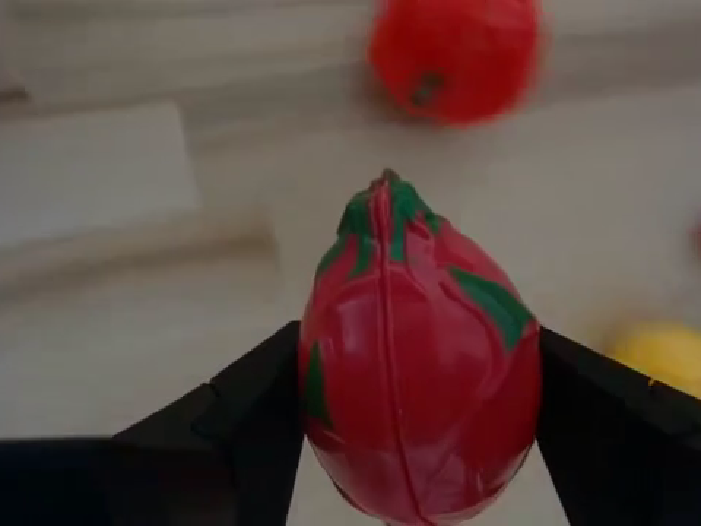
Prompt: What's the camera depth reading for the round red fruit located at (456,51)?
Response: 14.3 cm

Prompt: What's the camera depth reading for point (624,504)?
Response: 6.5 cm

Prompt: What's the camera depth reading for point (368,171)?
Response: 19.0 cm

